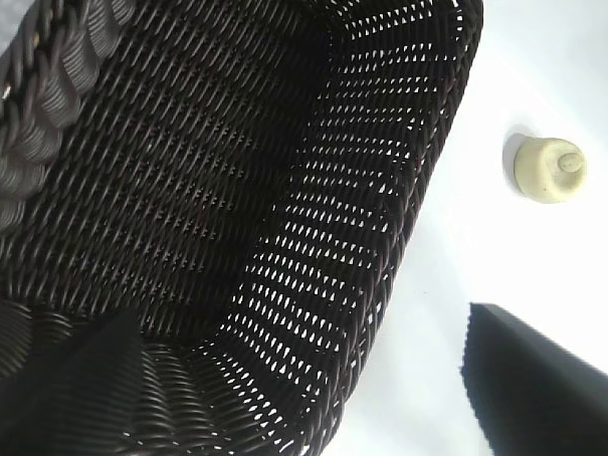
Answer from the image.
Query: Is it the surface at (164, 276) or the surface at (498, 300) that's closer to the camera?
A) the surface at (498, 300)
B) the surface at (164, 276)
Result: B)
Query: Is it the surface at (496, 273) or the surface at (106, 155) that's closer to the camera?
A) the surface at (106, 155)
B) the surface at (496, 273)
Result: A)
Query: Is it the surface at (52, 81) or the surface at (121, 210) that's closer to the camera?
A) the surface at (52, 81)
B) the surface at (121, 210)
Result: A)
Query: From where this photo was taken, how far away is the surface at (407, 263)?
A) 41.5 centimeters
B) 21.7 centimeters
C) 151.5 centimeters
D) 79.3 centimeters
Result: A)
Query: Say how far the surface at (496, 273) is from the surface at (121, 210).
A) 33.5 centimeters
B) 19.2 centimeters
Result: A)
Query: How far are the surface at (106, 155) and the surface at (498, 300) from each other?
A) 70.1 centimeters
B) 36.2 centimeters
C) 18.7 centimeters
Result: B)
